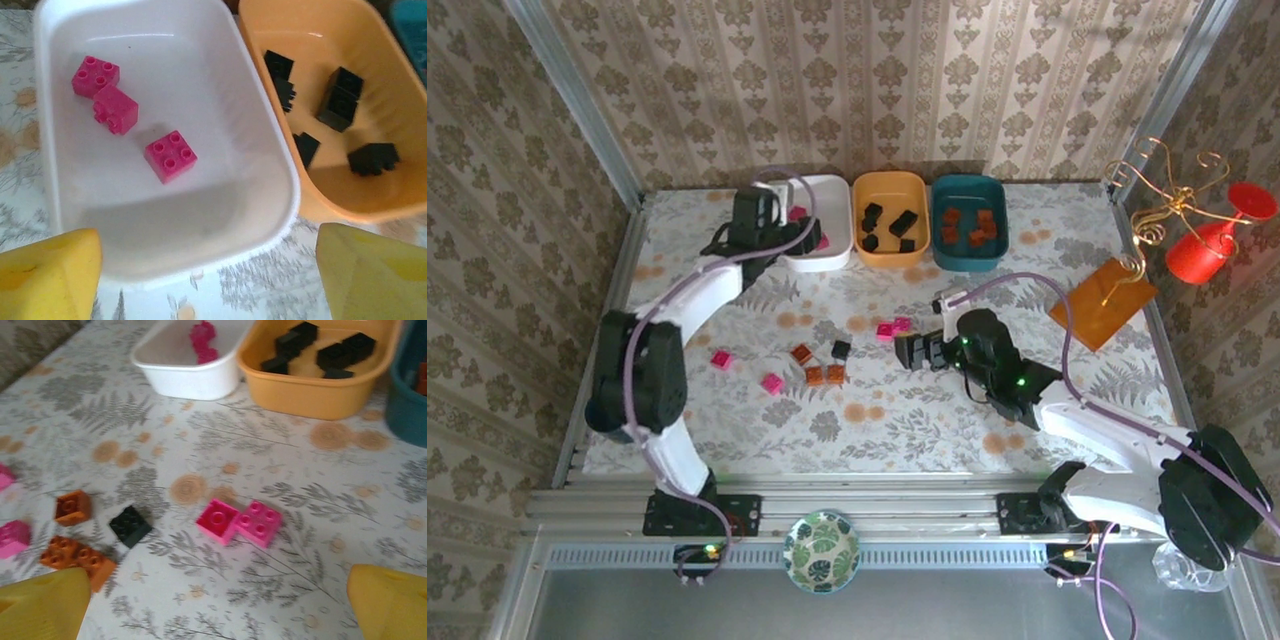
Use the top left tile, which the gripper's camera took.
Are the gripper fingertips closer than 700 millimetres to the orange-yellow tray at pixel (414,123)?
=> yes
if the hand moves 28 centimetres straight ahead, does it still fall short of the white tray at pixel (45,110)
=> no
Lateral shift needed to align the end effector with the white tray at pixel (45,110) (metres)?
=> left: 0.105 metres
